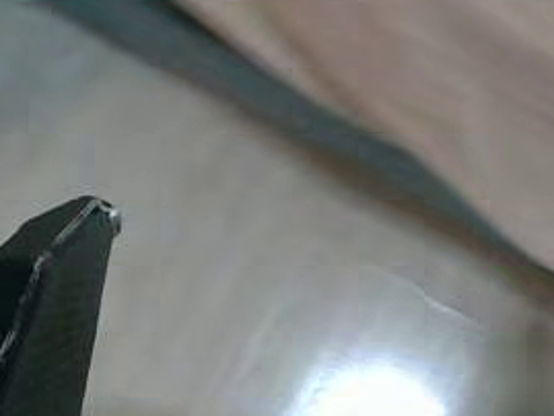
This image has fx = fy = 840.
[request] Which one's further back, point x=281, y=254 or point x=332, y=73?
[reply] point x=281, y=254
[request] Distance, point x=38, y=36 to point x=250, y=274?
[reply] approximately 31.5cm
[request] Give the depth of point x=355, y=260 relative to the camera.
[reply] approximately 72.5cm
[request] From the camera, how far is point x=287, y=239?
[reply] approximately 72.0cm
[request] At what distance from the camera does point x=38, y=36 appear?
[reply] approximately 79.7cm
